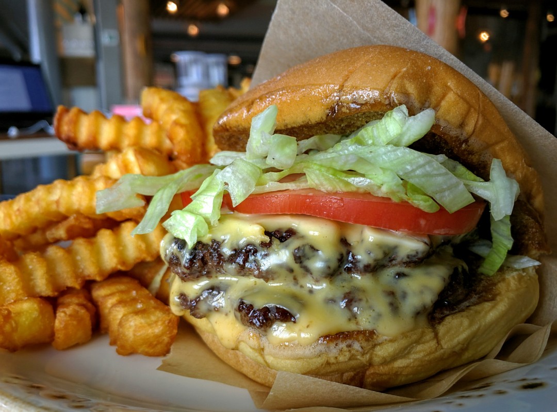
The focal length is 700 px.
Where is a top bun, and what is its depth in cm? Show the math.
Pixel: (376, 95)
Edges: (249, 90), (514, 137)
Apparent size = √((514 - 249)² + (137 - 90)²) = 269 px
True size ≈ 8.1 cm
Depth = focal length · true size / apparent size = 700 · 8.1 / 269 = 21.1 cm
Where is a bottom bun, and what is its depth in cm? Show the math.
Pixel: (388, 351)
Edges: (226, 362), (535, 307)
Apparent size = √((535 - 226)² + (362 - 307)²) = 314 px
True size ≈ 9.3 cm
Depth = focal length · true size / apparent size = 700 · 9.3 / 314 = 20.7 cm
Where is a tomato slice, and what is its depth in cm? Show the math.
Pixel: (360, 211)
Edges: (182, 195), (478, 220)
Apparent size = √((478 - 182)² + (220 - 195)²) = 297 px
True size ≈ 8.7 cm
Depth = focal length · true size / apparent size = 700 · 8.7 / 297 = 20.5 cm
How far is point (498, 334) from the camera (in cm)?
22.0
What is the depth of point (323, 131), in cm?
22.6
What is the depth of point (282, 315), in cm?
20.1
